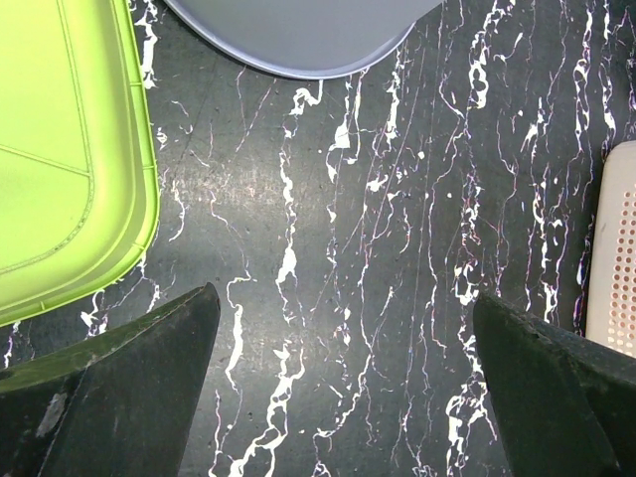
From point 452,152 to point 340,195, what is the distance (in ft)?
0.408

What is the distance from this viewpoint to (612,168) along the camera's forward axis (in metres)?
0.469

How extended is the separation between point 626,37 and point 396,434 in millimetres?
532

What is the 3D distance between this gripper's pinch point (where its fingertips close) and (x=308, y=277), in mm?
193

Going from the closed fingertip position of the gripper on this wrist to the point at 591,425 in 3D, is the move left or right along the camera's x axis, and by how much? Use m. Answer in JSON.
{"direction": "right", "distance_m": 0.039}

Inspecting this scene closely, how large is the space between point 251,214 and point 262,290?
0.058 m

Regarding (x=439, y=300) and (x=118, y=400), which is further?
(x=439, y=300)

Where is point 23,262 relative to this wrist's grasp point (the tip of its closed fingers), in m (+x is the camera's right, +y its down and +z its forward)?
(-0.137, -0.010, 0.046)

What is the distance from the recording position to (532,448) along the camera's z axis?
95mm

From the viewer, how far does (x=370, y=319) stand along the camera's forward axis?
0.368m

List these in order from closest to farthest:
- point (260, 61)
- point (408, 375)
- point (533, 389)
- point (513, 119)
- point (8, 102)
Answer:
point (533, 389), point (8, 102), point (260, 61), point (408, 375), point (513, 119)

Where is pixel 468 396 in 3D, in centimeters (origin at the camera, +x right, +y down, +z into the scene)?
(15.4, 16.1, 42.6)

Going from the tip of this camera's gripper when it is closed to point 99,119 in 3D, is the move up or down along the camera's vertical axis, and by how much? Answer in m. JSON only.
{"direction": "up", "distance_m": 0.075}

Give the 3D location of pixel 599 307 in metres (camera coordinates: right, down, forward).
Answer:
(0.327, 0.080, 0.471)

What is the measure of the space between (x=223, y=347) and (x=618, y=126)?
0.520 m

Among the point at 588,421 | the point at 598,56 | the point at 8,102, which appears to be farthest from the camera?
the point at 598,56

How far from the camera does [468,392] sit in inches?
16.74

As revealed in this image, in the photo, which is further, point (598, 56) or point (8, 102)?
point (598, 56)

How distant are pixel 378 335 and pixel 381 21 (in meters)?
0.246

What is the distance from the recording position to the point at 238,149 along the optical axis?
12.21 inches

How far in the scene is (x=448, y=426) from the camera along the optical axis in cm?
41.7

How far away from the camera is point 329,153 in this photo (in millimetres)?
340

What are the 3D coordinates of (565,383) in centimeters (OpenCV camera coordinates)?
(4.8, 2.8, 8.0)

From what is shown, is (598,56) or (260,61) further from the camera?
(598,56)

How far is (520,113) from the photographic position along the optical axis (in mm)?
425

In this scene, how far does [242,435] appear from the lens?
0.329 m
